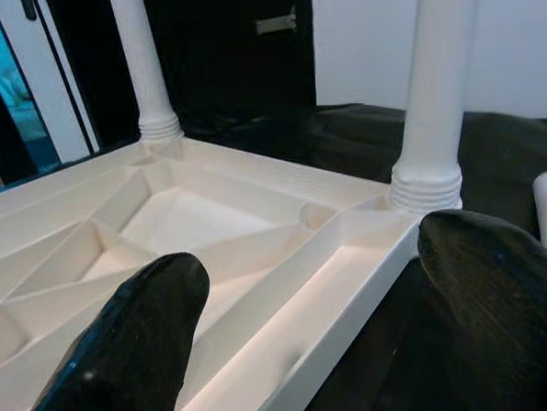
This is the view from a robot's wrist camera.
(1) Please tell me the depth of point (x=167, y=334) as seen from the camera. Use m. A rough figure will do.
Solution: 0.08m.
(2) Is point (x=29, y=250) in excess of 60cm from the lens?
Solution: Nope.
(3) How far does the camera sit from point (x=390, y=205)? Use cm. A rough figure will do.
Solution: 27cm.
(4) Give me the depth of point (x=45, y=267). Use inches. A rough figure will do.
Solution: 10in.
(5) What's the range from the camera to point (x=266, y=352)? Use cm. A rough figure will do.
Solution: 20cm.
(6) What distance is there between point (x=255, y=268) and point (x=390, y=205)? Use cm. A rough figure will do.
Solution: 11cm.
